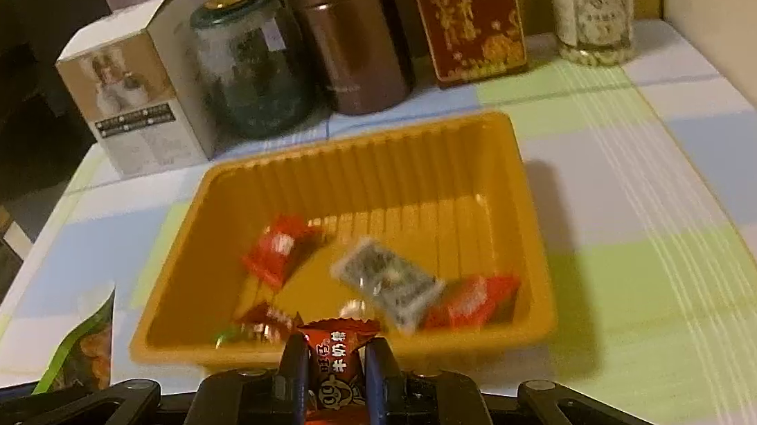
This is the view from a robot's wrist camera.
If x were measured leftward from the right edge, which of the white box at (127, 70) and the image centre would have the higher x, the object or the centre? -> The object
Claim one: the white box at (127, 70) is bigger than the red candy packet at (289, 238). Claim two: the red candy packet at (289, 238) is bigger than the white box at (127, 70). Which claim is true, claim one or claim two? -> Claim one
